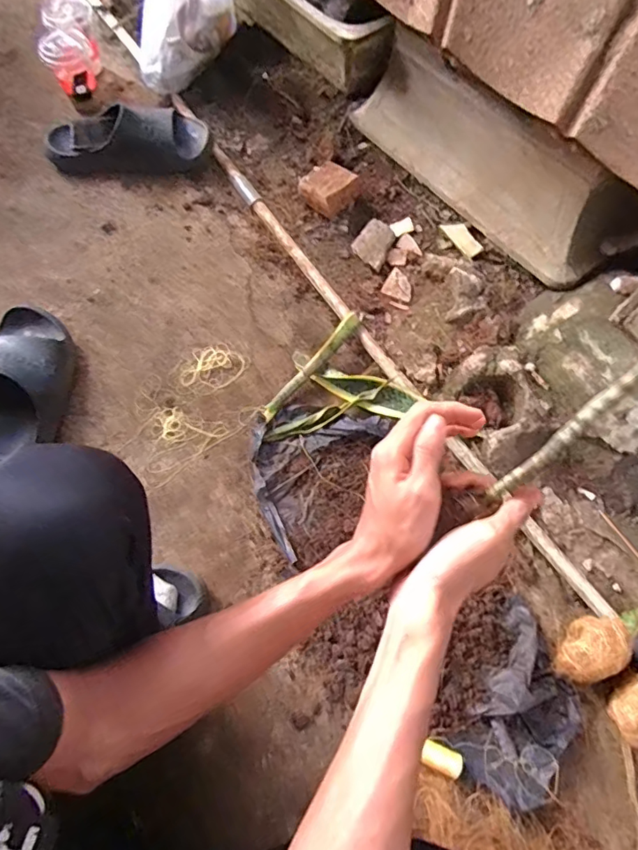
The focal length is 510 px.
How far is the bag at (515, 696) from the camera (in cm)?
64.4
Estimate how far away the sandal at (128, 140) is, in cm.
95.2
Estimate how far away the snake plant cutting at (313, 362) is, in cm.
81.2
